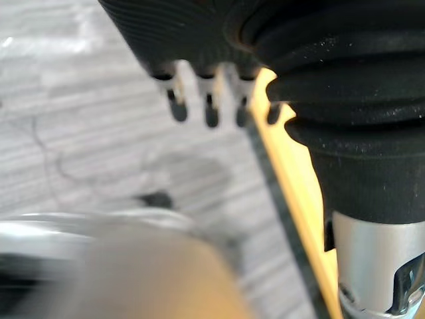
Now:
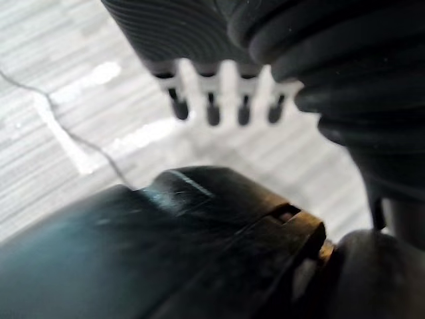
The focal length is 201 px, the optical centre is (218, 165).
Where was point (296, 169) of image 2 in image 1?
[194, 135]
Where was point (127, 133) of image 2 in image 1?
[14, 31]
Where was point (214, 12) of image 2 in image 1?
on the gripper
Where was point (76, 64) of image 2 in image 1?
out of view
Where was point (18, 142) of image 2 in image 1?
out of view
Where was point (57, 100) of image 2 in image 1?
out of view
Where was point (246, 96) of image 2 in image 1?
on the gripper
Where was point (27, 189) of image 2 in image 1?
out of view
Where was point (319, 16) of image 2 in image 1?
on the gripper
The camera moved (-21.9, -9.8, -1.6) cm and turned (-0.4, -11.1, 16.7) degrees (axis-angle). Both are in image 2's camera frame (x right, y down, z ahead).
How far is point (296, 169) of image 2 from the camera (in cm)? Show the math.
Same point in image 1: (194, 135)
Lens distortion: small
With the camera's turn undone = (194, 135) rotated by (0.4, 11.1, -16.7) degrees = (225, 136)
Parallax in x = 225 − 296 = -71 px
Pixels from centre = 225 − 218 = 7 px
Depth = (focal length × move right − pixels from centre × move ahead) / parallax = (201 × (-21.9) − 7 × (-1.6)) / (-71) = (-4401.9 − (-11.2)) / (-71) = -4390.7 / (-71) = 61.8 cm
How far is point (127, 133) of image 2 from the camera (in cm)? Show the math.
Same point in image 1: (14, 31)
Lens distortion: too large to triangulate
Depth ≈ 62.3 cm
